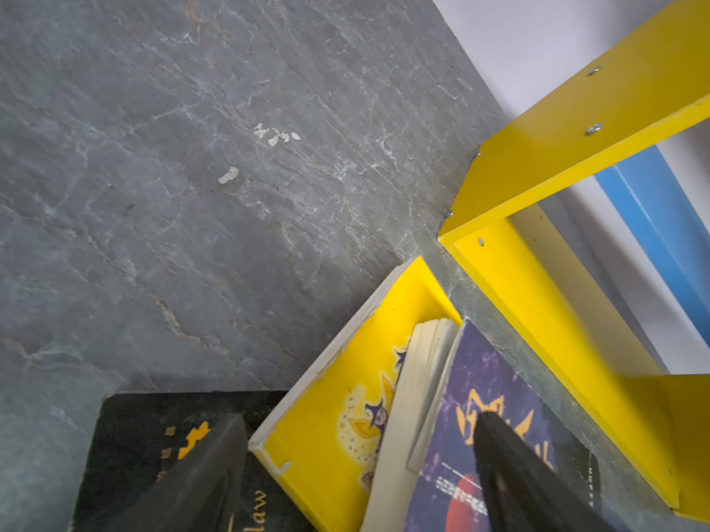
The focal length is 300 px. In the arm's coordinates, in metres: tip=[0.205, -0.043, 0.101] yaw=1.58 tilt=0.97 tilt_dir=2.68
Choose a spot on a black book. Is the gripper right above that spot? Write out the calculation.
Black book: pixel (143, 442)
Going straight down, the gripper lands at: (283, 418)
Gap right in the picture ≈ -0.052 m
Gap up in the picture ≈ -0.009 m
Picture right, in the arm's axes = (cos(yaw), sin(yaw)) = (cos(1.58), sin(1.58)) = (-0.009, 1.000)
Picture up, in the arm's axes = (-sin(yaw), cos(yaw)) = (-1.000, -0.009)
Move = gap right × picture right + gap up × picture up = -0.052 × (-0.009, 1.000) + (-0.009) × (-1.000, -0.009) = (0.009, -0.052) m
New position = tip + move = (0.205, -0.043) + (0.009, -0.052) = (0.214, -0.095) m
Distance to move = √(0.009² + (-0.052)²) = 0.053 m
Lined up (within 0.02 m)? 0.053 ≥ 0.02, so no
